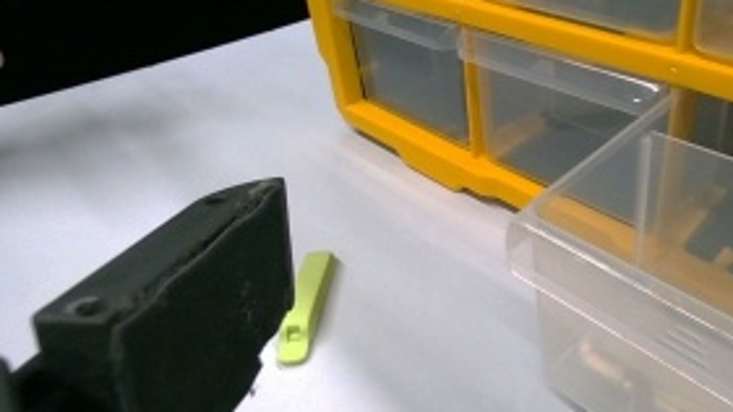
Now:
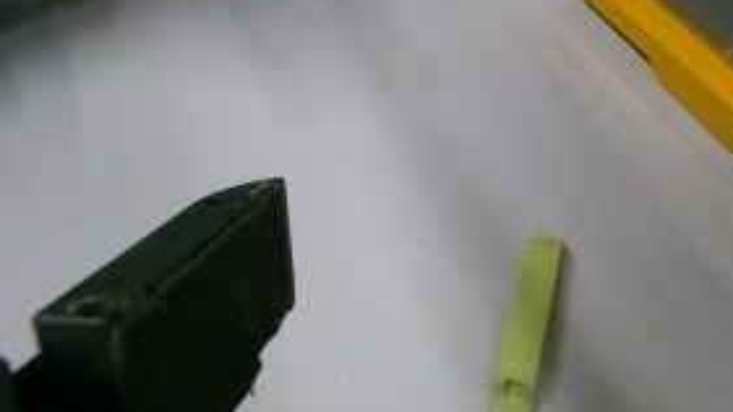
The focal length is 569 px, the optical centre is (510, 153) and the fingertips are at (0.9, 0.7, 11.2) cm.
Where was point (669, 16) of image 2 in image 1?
[405, 122]
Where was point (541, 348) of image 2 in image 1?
[311, 305]
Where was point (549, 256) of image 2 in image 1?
[320, 260]
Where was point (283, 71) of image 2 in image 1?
[115, 202]
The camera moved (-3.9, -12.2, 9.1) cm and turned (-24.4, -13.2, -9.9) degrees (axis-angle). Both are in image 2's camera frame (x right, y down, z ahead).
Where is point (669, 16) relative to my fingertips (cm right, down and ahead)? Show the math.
In image 1: (405, 122)
Lens distortion: small
Without the rotation = (405, 122) rotated by (24.4, 13.2, 9.9) degrees = (564, -149)
Shift in y = -149 - 16 = -165 px
Pixels from centre = -149 - 153 = -302 px
Depth = (focal length · move down - pixels from centre · move ahead) / shift = (569 · (-12.2) - (-302) · 9.1) / (-165) = (-6941.8 - (-2748.2)) / (-165) = -4193.6 / (-165) = 25.4 cm
Right of the camera = (x - centre x) · depth / focal length = (669 - 510) · 25.4 / 569 = 7.1 cm
Down from the camera = (y - centre y) · depth / focal length = (16 - 153) · 25.4 / 569 = -6.1 cm
From the fingertips = (right, down, depth) - fingertips = (7.1, -6.1, 25.4) - (0.9, 0.7, 11.2) = (6.2, -6.8, 14.2) cm
Between the fingers? no
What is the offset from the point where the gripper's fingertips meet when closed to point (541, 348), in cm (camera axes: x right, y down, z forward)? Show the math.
In image 1: (311, 305)
Lens distortion: small
Without the rotation = (311, 305) rotated by (24.4, 13.2, 9.9) degrees = (451, 34)
Shift in y = 34 - 348 = -314 px
Pixels from centre = 34 - 153 = -119 px
Depth = (focal length · move down - pixels from centre · move ahead) / shift = (569 · (-12.2) - (-119) · 9.1) / (-314) = (-6941.8 - (-1082.9)) / (-314) = -5858.9 / (-314) = 18.7 cm
Right of the camera = (x - centre x) · depth / focal length = (541 - 510) · 18.7 / 569 = 1.0 cm
Down from the camera = (y - centre y) · depth / focal length = (348 - 153) · 18.7 / 569 = 6.4 cm
From the fingertips = (right, down, depth) - fingertips = (1.0, 6.4, 18.7) - (0.9, 0.7, 11.2) = (0.1, 5.7, 7.5) cm
Between the fingers? no
